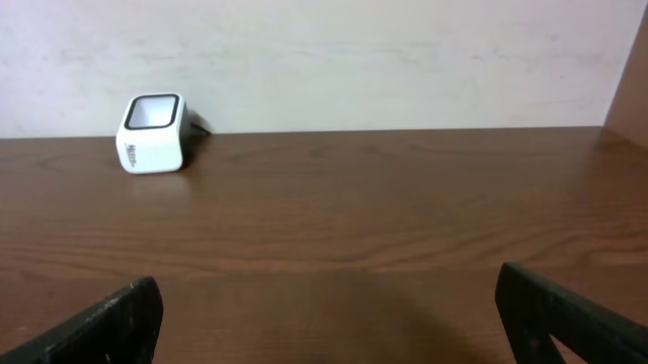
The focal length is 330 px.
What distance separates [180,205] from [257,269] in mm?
158

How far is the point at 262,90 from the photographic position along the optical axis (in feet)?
1.875

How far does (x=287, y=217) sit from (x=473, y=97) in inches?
16.25

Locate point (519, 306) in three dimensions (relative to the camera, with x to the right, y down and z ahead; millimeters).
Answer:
(49, 31, 80)

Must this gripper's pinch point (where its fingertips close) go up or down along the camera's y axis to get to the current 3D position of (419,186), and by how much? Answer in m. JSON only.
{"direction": "up", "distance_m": 0.027}

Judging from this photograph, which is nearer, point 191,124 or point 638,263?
point 638,263

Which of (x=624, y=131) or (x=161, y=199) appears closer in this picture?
(x=161, y=199)

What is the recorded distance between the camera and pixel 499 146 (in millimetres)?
548

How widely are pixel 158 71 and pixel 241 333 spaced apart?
18.63 inches

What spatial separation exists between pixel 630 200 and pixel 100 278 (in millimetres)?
614

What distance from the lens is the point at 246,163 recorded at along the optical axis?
1.664ft

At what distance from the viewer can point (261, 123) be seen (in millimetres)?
602

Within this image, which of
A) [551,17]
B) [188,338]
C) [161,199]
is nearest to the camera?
[188,338]

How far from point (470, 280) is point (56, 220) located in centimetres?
46.7

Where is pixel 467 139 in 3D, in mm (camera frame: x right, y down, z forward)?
(256, -73, 573)

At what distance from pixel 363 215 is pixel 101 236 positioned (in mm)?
299

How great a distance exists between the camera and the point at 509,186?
17.37 inches

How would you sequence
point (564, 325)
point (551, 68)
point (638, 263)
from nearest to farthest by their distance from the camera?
point (564, 325)
point (638, 263)
point (551, 68)

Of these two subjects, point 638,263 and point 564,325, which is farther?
point 638,263

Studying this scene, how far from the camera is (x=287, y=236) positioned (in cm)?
36.1

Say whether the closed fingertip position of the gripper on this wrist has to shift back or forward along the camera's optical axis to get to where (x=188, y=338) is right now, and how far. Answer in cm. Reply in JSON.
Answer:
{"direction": "forward", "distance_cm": 16.3}

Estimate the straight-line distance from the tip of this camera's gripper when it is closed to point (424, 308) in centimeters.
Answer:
21.7

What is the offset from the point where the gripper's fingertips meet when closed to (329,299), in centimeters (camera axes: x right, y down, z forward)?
(0.8, 7.0, 19.4)

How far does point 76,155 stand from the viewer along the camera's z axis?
21.18 inches

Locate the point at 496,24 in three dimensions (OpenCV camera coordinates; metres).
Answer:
(0.282, -0.251, 0.523)

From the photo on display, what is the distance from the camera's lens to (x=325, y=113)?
23.40 inches

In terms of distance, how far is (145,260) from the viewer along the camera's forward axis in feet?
1.091
